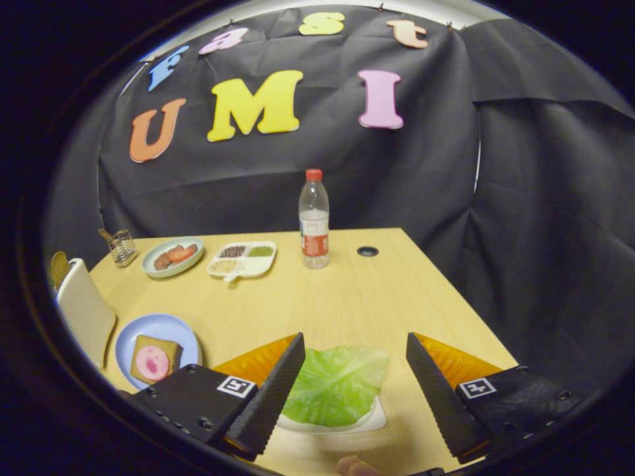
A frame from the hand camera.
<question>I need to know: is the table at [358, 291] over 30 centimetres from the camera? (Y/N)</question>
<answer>Y.</answer>
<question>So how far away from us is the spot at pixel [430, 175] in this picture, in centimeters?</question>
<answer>71.9 centimetres.</answer>
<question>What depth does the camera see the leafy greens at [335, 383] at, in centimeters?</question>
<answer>19.3 centimetres.</answer>
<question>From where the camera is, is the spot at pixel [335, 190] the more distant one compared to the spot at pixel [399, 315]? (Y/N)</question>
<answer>Y.</answer>
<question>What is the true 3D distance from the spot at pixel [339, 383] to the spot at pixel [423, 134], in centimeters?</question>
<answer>89.4 centimetres.</answer>
